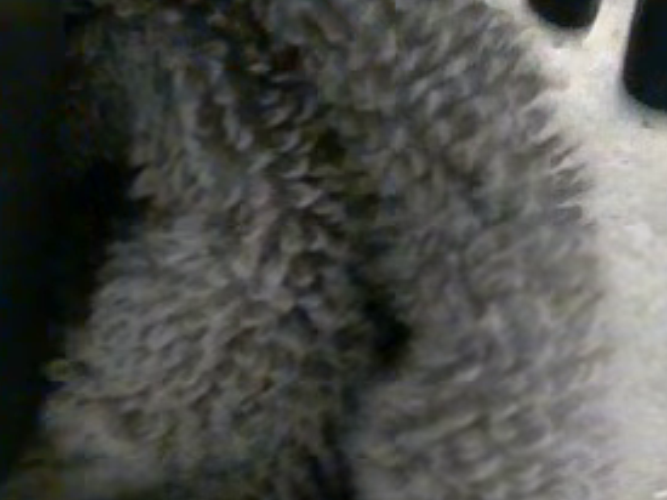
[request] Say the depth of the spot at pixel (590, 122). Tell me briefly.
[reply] Looks like 0.560 metres.
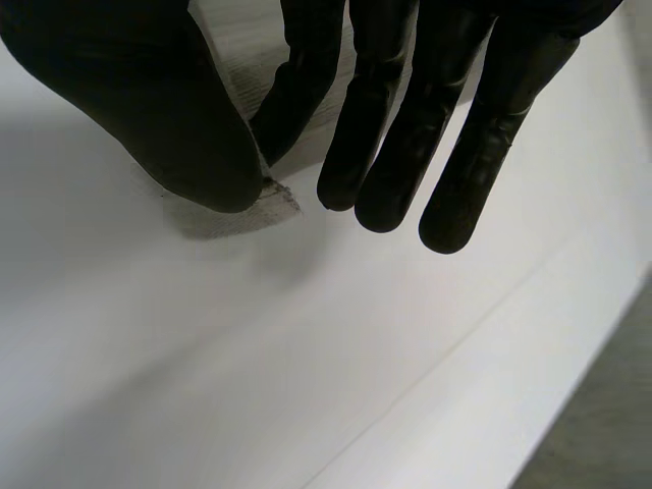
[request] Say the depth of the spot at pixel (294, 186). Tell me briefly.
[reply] Looks like 0.219 metres.
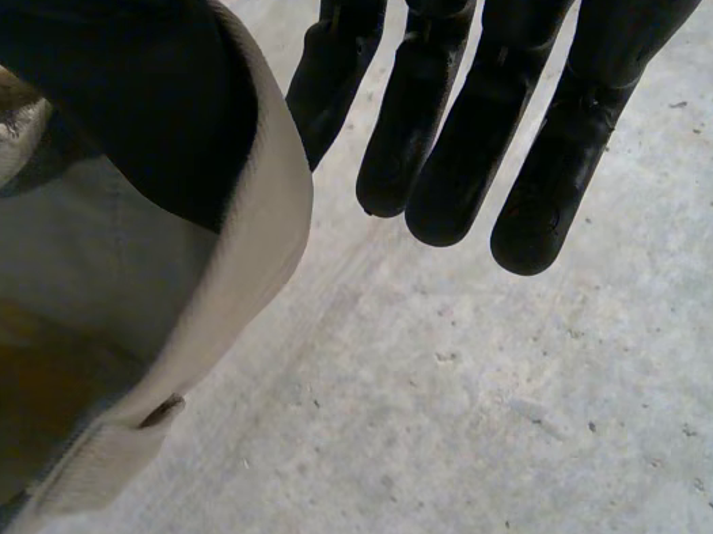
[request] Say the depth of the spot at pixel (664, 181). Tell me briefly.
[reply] Looks like 0.740 metres.
